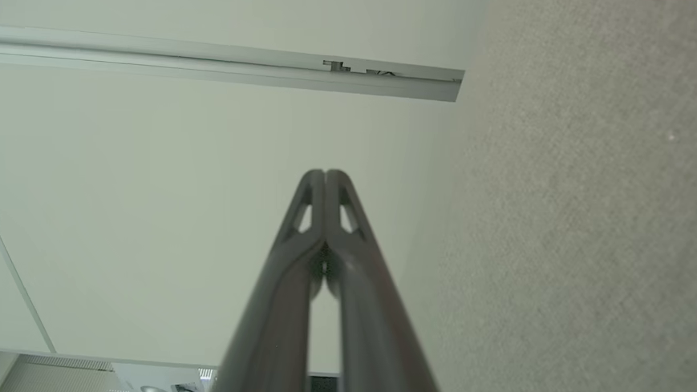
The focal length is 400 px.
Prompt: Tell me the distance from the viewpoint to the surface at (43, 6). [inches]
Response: The surface at (43, 6) sits about 23.4 inches away.

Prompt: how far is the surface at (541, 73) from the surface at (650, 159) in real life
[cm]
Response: approx 10.3 centimeters

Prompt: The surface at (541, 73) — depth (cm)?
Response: Close to 24.7 centimeters.

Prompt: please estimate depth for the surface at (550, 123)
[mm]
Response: Depth: 235 millimeters.

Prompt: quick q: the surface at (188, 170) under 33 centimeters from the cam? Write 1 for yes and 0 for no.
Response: 0

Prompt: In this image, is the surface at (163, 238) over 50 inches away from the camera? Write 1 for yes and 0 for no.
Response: 0

